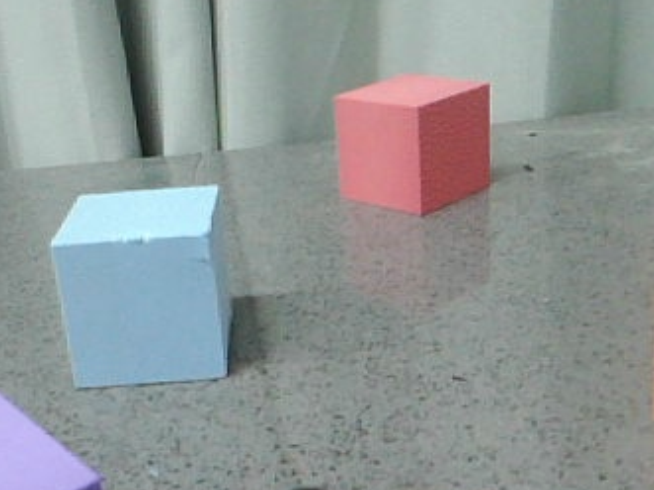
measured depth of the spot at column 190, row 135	69 centimeters
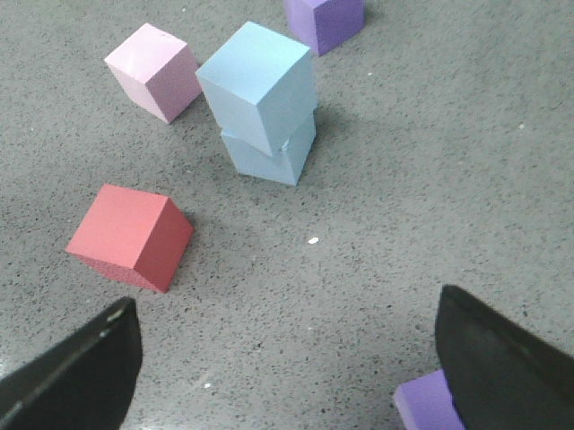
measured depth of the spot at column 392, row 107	43 centimeters
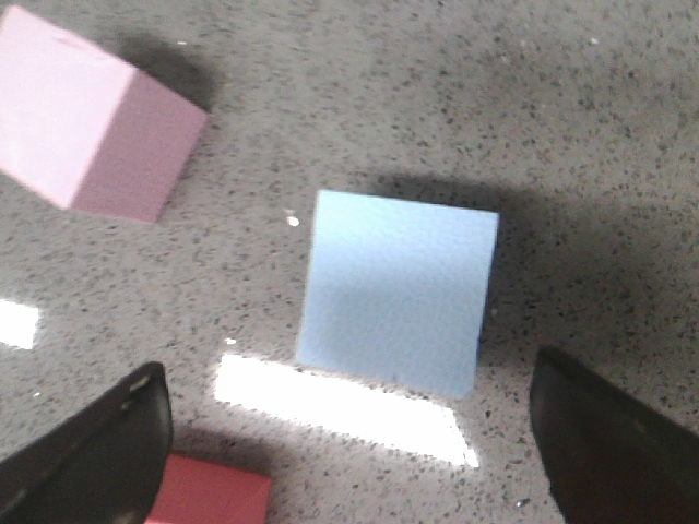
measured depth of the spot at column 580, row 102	22 centimeters
